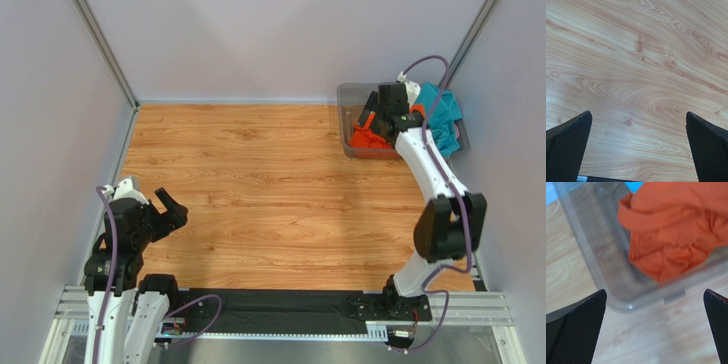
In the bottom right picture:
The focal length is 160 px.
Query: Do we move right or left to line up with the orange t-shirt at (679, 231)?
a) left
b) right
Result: b
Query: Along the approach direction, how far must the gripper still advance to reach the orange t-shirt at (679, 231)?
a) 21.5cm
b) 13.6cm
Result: b
